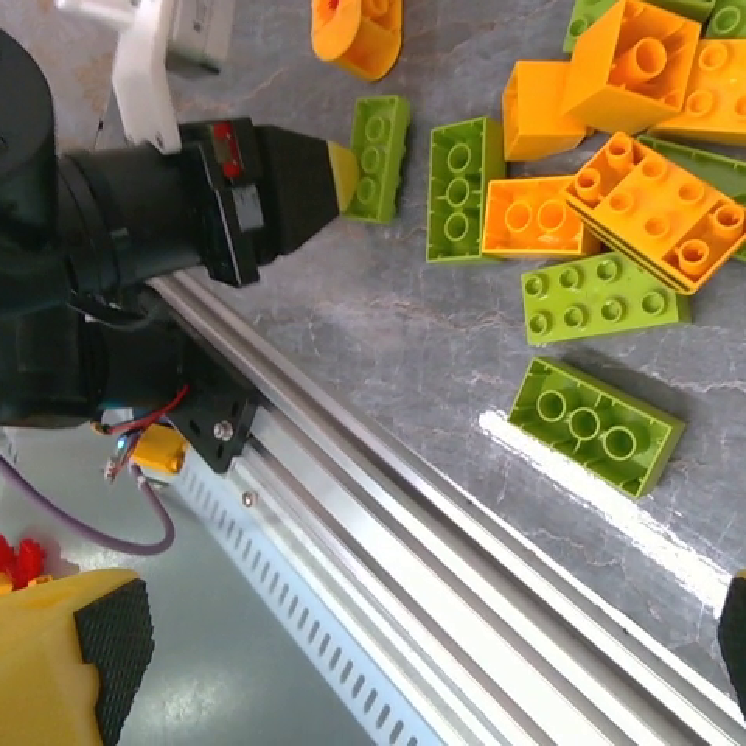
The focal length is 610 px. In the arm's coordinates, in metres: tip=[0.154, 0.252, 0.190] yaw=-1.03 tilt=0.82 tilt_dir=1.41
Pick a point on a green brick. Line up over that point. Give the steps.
Green brick: at (592, 423)
Spot straight below the gripper: (726, 472)
Error right in the image: about -0.047 m
Error up in the image: about 0.018 m
Image right, in the arm's axes = (cos(yaw), sin(yaw)) = (cos(-1.03), sin(-1.03)) = (0.515, -0.857)
Image up, in the arm's axes = (-sin(yaw), cos(yaw)) = (0.857, 0.515)
Move = error right * image right + error up * image up = -0.047 * (0.515, -0.857) + 0.018 * (0.857, 0.515) = (-0.009, 0.050) m
Goal = tip + move = (0.154, 0.252) + (-0.009, 0.050) = (0.145, 0.302) m
Distance to move = sqrt((-0.009)^2 + 0.050^2) = 0.051 m
Lined up to begin with (within 0.02 m)? 0.051 >= 0.02, so no
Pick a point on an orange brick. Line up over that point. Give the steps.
Orange brick: at (631, 62)
Spot straight below the gripper: (726, 472)
Error right in the image: about -0.017 m
Error up in the image: about 0.147 m
Image right, in the arm's axes = (cos(yaw), sin(yaw)) = (cos(-1.03), sin(-1.03)) = (0.515, -0.857)
Image up, in the arm's axes = (-sin(yaw), cos(yaw)) = (0.857, 0.515)
Move = error right * image right + error up * image up = -0.017 * (0.515, -0.857) + 0.147 * (0.857, 0.515) = (0.117, 0.090) m
Goal = tip + move = (0.154, 0.252) + (0.117, 0.090) = (0.271, 0.342) m
Distance to move = sqrt(0.117^2 + 0.090^2) = 0.148 m
Lined up to begin with (within 0.02 m)? 0.148 >= 0.02, so no
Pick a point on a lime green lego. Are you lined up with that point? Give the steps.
Lime green lego: at (383, 117)
Spot straight below the gripper: (726, 472)
Error right in the image: about -0.157 m
Error up in the image: about 0.175 m
Image right, in the arm's axes = (cos(yaw), sin(yaw)) = (cos(-1.03), sin(-1.03)) = (0.515, -0.857)
Image up, in the arm's axes = (-sin(yaw), cos(yaw)) = (0.857, 0.515)
Move = error right * image right + error up * image up = -0.157 * (0.515, -0.857) + 0.175 * (0.857, 0.515) = (0.069, 0.225) m
Goal = tip + move = (0.154, 0.252) + (0.069, 0.225) = (0.223, 0.477) m
Distance to move = sqrt(0.069^2 + 0.225^2) = 0.235 m
Lined up (within 0.02 m)? 0.235 >= 0.02, so no
